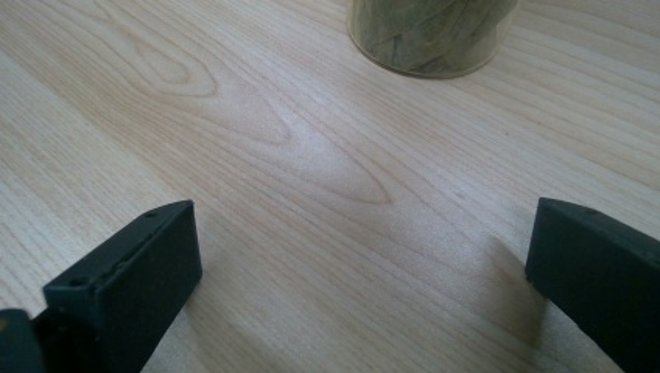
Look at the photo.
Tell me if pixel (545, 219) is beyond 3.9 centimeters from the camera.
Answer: Yep.
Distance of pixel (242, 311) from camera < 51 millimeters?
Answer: Nope.
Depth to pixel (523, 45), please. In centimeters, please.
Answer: 13.7 centimeters.
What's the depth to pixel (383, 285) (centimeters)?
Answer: 9.4 centimeters.
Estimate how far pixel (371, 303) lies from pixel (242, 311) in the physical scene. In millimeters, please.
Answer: 35 millimeters.
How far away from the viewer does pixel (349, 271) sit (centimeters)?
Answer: 9.6 centimeters.
